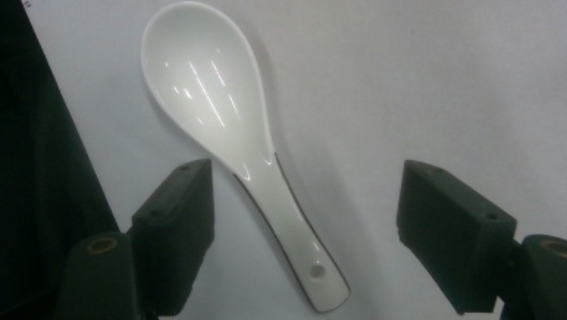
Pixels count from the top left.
quick check: the surface at <21, 25> or the surface at <212, 125> closer to cam? Answer in a sentence. -> Pretty sure it's the surface at <212, 125>.
quick check: the surface at <77, 90> or the surface at <81, 212> closer to cam? Answer in a sentence. -> Pretty sure it's the surface at <77, 90>.
quick check: the surface at <84, 90> or the surface at <71, 154> closer to cam? Answer in a sentence. -> Pretty sure it's the surface at <84, 90>.
